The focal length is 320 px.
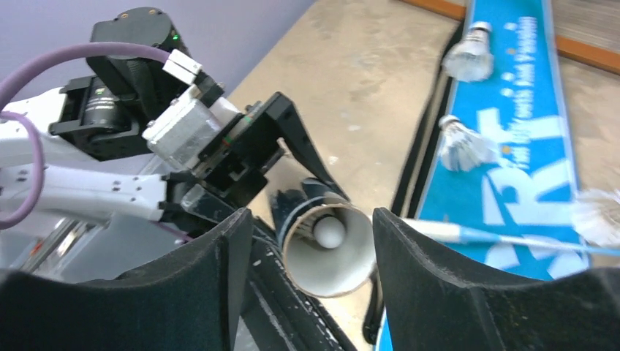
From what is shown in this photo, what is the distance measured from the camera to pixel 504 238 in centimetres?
39.7

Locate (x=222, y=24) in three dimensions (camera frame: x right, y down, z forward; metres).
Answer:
(-0.202, -0.338, 0.683)

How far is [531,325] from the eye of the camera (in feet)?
0.150

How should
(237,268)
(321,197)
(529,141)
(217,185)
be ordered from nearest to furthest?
(237,268) → (321,197) → (217,185) → (529,141)

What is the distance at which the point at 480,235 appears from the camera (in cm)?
40.5

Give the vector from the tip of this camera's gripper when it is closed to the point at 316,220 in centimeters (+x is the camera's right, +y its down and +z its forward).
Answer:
(0.2, 1.2, 6.5)

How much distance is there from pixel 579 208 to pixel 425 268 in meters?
0.417

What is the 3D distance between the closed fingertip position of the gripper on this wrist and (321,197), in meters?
0.078

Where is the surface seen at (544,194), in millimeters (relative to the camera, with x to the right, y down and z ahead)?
(291, 17, 400)

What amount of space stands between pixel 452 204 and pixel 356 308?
205 millimetres

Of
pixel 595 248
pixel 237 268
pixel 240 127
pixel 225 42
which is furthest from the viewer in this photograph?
pixel 225 42

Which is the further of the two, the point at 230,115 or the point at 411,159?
the point at 411,159

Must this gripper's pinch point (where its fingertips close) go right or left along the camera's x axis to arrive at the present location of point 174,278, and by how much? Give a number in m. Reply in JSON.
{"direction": "left", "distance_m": 0.029}

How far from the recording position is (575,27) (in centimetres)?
45.8

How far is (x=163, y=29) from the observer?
235 mm

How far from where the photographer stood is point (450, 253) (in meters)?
0.091

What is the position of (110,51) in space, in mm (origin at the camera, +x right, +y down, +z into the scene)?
(-135, -85, 207)

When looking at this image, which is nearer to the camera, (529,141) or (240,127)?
(240,127)

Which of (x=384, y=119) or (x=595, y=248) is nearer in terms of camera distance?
(x=595, y=248)

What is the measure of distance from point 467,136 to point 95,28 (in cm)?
42.2

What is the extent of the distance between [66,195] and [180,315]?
47.2cm

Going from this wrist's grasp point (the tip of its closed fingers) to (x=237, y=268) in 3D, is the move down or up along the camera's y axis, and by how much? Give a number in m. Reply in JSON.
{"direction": "down", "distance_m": 0.018}

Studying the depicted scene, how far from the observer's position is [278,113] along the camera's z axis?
9.70 inches

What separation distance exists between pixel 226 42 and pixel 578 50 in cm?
64.4

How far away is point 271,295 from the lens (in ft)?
1.727

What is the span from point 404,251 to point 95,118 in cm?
30.5

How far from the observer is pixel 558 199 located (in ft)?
1.285
